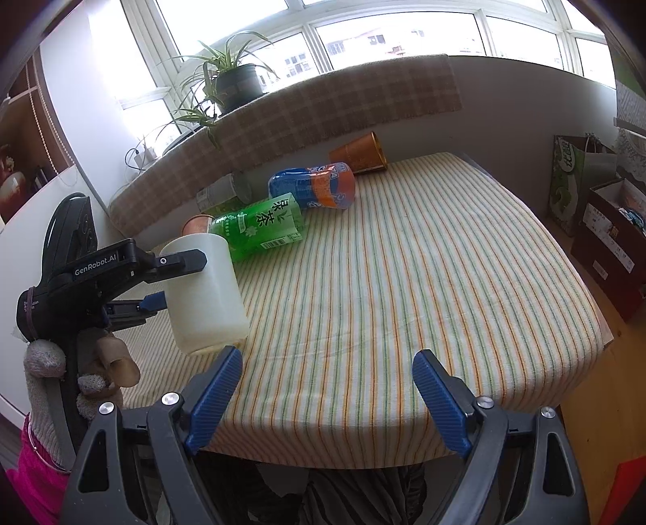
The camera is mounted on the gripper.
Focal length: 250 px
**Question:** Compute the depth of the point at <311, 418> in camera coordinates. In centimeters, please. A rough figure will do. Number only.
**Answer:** 16

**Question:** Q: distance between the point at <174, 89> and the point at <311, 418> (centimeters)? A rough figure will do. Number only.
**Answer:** 138

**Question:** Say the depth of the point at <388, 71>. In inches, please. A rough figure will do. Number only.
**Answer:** 13

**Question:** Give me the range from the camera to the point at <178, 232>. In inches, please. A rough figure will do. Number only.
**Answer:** 22

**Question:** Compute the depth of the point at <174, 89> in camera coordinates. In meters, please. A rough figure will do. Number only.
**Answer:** 0.77

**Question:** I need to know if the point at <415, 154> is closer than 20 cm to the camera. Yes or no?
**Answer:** No

